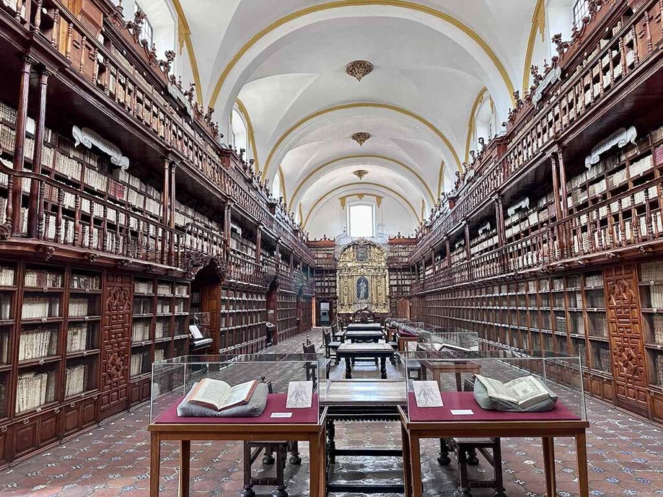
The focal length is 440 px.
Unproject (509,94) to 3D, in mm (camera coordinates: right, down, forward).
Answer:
(4950, -4267, 12102)

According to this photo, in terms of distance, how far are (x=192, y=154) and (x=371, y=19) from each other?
299 inches

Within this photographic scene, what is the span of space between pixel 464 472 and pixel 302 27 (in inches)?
504

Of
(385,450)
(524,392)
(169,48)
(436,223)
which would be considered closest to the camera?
(524,392)

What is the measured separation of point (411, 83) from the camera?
16.8 meters

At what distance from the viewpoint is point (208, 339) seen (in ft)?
28.1

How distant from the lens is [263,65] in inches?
555

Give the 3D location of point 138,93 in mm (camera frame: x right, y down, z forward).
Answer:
(-3081, -2481, 6977)

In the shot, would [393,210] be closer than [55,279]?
No

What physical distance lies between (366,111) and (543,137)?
1224 cm

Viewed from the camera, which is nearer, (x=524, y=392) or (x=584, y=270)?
(x=524, y=392)

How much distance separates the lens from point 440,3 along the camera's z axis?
1209cm

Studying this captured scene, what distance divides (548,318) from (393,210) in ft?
82.7

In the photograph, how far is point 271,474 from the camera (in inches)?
141

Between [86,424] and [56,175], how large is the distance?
10.6 ft

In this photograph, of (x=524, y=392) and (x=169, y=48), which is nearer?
(x=524, y=392)

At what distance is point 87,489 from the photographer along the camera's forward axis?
331cm

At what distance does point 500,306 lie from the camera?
10.5m

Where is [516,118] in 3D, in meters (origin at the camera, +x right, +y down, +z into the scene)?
(4.54, -3.19, 10.66)

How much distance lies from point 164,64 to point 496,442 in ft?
29.0

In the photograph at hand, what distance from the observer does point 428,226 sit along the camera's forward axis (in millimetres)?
22109

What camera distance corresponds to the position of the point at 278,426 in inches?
100

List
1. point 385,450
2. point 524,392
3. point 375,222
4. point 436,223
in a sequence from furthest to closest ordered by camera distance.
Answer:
point 375,222, point 436,223, point 385,450, point 524,392
